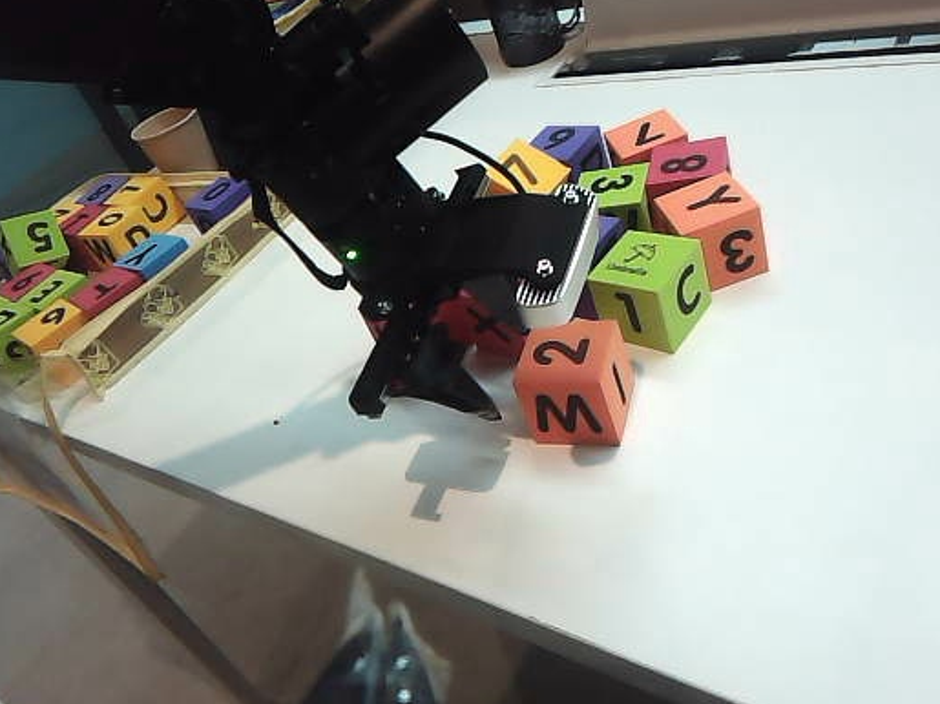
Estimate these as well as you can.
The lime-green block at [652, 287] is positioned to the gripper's right.
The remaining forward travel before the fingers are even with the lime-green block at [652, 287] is 35.5 centimetres.
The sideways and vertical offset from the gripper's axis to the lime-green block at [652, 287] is 11.3 centimetres right and 15.9 centimetres down.
